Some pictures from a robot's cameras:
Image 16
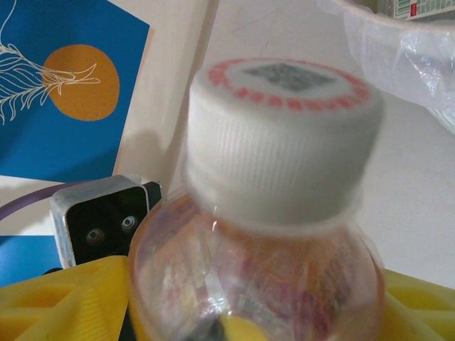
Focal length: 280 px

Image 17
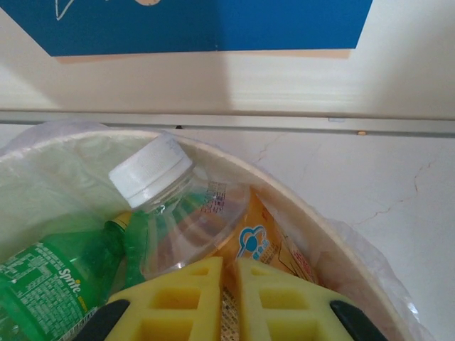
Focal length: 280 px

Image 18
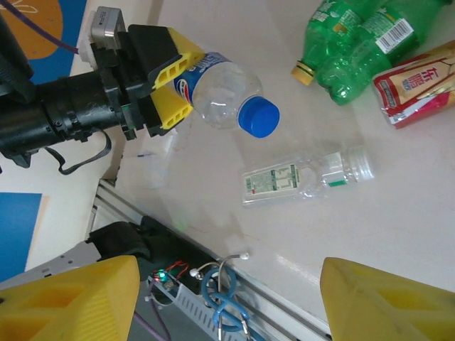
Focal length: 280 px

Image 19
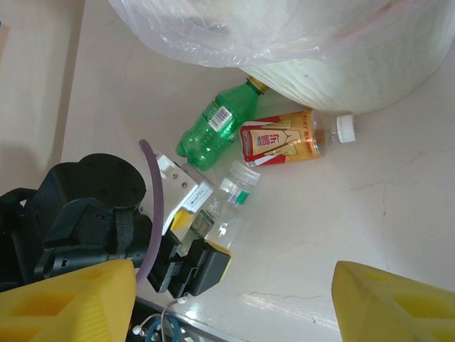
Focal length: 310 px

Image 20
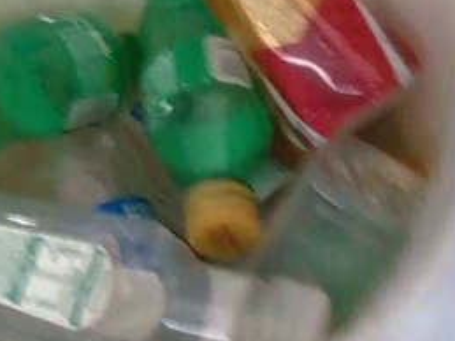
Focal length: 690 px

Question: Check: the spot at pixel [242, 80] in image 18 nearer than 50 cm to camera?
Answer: yes

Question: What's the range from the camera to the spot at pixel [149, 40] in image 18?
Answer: about 24.5 cm

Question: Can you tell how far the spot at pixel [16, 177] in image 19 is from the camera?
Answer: about 68.1 cm

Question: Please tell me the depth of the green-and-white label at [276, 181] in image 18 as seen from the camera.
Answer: about 34.2 cm

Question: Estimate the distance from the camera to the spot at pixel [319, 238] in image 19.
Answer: about 37.2 cm

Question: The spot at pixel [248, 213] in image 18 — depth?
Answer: about 43.3 cm

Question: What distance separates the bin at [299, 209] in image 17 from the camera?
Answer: about 10.4 cm

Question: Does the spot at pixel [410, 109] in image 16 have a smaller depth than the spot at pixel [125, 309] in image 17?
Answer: no

